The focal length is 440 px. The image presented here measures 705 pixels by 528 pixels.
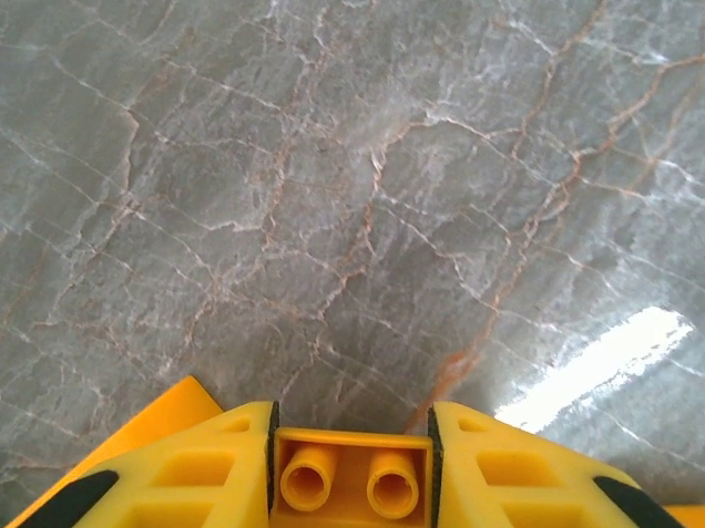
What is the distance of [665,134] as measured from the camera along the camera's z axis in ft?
0.309

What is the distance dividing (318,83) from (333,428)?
79 millimetres

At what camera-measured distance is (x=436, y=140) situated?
3.82 inches

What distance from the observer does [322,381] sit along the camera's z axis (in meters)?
0.101

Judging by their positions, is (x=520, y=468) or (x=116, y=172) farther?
(x=116, y=172)

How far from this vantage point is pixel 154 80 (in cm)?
10.0

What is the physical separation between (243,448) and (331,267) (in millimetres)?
44

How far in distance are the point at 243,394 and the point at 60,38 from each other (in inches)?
3.71

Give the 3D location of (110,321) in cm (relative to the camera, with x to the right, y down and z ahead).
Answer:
(-5.8, 1.4, 10.3)

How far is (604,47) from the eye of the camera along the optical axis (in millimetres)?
94

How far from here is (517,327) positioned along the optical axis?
98mm

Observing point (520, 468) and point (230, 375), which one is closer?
point (520, 468)

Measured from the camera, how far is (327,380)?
10.1cm

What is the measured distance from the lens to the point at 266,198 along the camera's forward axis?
0.328 ft

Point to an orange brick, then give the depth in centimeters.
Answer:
[350, 480], 8.6 centimeters

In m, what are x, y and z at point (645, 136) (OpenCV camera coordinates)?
(0.064, -0.028, 0.095)

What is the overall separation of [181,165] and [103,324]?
43mm
